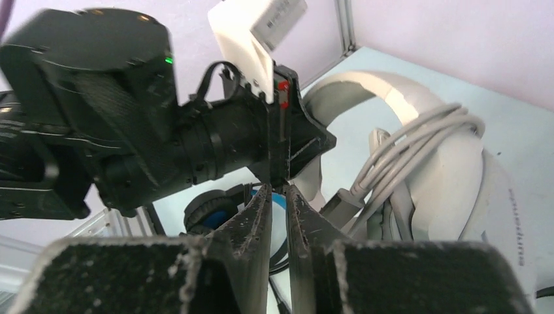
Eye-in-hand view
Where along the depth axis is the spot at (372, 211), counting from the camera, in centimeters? The camera is 14.6 cm from the spot at (372, 211).
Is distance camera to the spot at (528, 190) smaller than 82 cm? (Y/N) Y.
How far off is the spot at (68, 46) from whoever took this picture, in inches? 4.6 in, roughly.
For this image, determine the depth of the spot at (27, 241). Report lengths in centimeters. It's 61.0 cm away.
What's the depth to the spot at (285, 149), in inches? The spot at (285, 149) sits about 8.7 in away.
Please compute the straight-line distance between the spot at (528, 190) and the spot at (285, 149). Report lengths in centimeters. It's about 44.4 cm.
